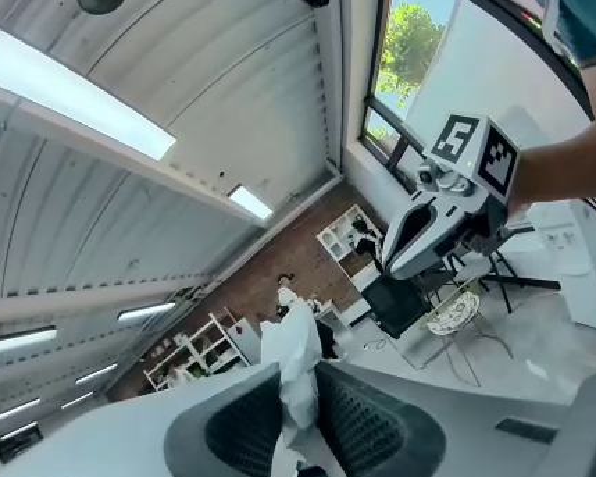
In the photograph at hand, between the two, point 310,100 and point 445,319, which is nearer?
point 445,319

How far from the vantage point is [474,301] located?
5.451ft

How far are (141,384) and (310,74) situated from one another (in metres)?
10.422

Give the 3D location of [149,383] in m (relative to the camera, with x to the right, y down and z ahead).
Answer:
(-5.542, 5.202, 5.702)

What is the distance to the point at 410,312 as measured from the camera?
248.4cm

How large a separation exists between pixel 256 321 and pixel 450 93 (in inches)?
258.60

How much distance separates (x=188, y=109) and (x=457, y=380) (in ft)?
13.917

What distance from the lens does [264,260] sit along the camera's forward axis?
6.417 meters

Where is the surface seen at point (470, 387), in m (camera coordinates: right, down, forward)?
(1.763, 1.460, 1.450)

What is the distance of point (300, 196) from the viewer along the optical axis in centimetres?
623.7

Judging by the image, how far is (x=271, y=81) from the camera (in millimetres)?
2488

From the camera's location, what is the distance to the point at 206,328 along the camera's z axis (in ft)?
18.968

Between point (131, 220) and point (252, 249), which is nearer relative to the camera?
point (131, 220)

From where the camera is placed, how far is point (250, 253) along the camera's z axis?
19.971ft

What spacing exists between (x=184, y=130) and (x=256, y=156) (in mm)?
1549

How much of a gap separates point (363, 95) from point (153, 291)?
597.9 cm

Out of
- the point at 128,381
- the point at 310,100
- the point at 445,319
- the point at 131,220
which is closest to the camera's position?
the point at 445,319

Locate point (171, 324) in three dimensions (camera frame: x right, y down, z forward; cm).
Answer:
(-447.8, 295.8, 635.2)

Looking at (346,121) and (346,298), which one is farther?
(346,298)

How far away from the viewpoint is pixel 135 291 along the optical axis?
3.763 meters

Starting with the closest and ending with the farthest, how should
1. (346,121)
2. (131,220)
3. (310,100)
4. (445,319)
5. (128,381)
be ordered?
1. (445,319)
2. (131,220)
3. (310,100)
4. (346,121)
5. (128,381)

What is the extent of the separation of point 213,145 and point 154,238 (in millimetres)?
1993

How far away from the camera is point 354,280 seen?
573.7 cm
